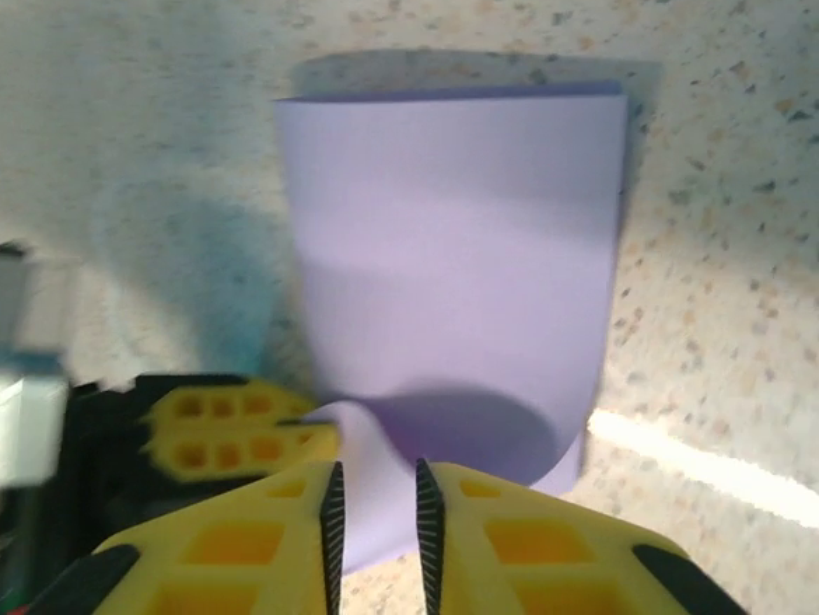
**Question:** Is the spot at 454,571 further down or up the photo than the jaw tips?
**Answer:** Down

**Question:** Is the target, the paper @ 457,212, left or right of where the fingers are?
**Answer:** Right

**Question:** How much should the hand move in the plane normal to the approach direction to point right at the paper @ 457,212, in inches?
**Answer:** Right: 0.8 inches, then up: 1.0 inches

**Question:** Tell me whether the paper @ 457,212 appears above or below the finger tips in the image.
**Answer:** Above

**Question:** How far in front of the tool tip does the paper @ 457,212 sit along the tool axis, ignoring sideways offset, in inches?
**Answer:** Approximately 2.8 inches

